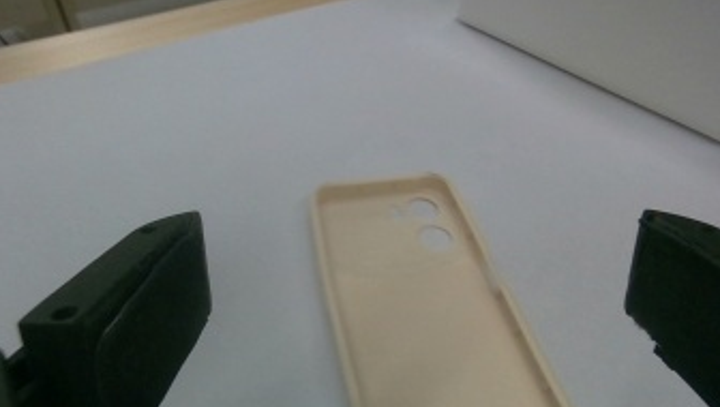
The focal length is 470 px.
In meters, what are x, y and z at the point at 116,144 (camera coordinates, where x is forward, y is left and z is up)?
(0.270, 0.141, 0.034)

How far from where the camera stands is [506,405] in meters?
0.182

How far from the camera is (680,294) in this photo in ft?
0.250

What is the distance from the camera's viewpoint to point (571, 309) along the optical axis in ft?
0.715

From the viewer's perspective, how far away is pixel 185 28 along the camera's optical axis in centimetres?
41.3

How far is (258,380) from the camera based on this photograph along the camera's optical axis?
0.593 feet

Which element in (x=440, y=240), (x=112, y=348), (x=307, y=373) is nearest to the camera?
(x=112, y=348)

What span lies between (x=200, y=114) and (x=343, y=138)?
0.305 ft

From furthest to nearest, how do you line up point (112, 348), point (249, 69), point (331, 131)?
point (249, 69)
point (331, 131)
point (112, 348)

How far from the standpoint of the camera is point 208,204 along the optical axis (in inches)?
9.58

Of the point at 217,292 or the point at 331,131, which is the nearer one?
the point at 217,292

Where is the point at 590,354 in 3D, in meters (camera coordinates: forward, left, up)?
(0.202, -0.101, -0.066)

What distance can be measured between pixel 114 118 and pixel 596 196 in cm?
29.8

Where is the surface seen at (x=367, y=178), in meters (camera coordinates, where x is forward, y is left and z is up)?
(0.264, -0.004, 0.014)

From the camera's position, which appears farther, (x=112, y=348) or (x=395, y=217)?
(x=395, y=217)

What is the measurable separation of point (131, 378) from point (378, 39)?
370mm

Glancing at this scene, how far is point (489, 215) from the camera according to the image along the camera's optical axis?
0.845ft

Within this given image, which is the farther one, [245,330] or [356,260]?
[356,260]

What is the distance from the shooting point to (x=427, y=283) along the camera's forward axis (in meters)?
0.221

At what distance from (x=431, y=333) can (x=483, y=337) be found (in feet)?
0.075

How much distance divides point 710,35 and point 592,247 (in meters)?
0.174

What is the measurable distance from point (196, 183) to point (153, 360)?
193 millimetres

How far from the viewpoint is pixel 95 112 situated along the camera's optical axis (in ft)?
0.948
